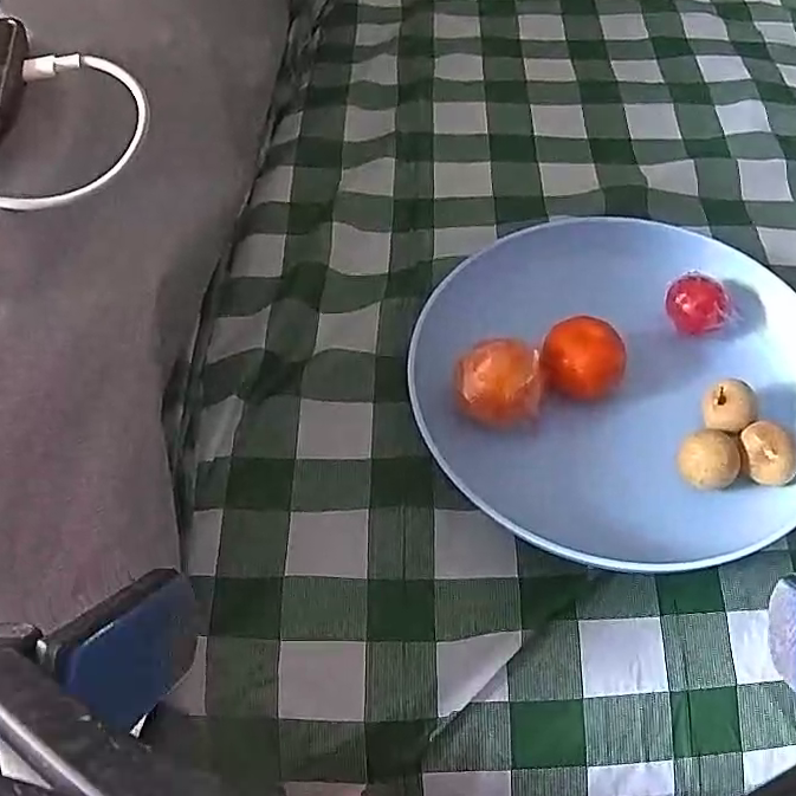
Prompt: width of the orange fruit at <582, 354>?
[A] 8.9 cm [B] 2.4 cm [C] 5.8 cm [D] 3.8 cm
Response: D

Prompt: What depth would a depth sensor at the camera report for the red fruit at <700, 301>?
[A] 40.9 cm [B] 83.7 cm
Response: A

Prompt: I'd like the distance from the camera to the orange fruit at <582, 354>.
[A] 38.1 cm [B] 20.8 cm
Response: A

